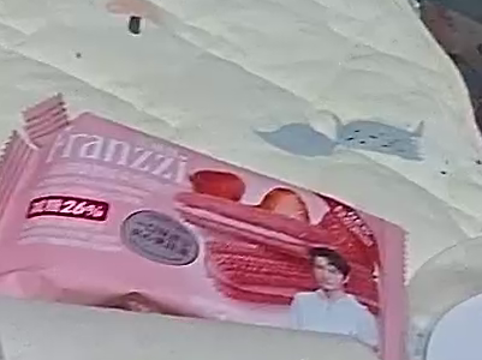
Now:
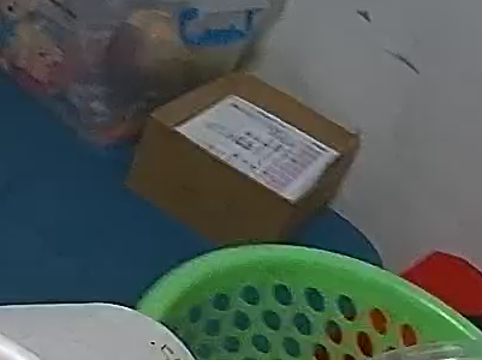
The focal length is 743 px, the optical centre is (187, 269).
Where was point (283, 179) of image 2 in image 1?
out of view
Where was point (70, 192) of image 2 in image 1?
hidden
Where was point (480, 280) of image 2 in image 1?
out of view
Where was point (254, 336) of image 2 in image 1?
out of view
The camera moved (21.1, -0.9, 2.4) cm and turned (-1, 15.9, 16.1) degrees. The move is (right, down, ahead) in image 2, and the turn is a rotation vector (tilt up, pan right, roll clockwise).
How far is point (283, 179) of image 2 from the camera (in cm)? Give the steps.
Same point in image 1: out of view, so can't triangulate
Depth ≈ 93.7 cm
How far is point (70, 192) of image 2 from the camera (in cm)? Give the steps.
Same point in image 1: hidden, so can't triangulate
Depth ≈ 87.8 cm
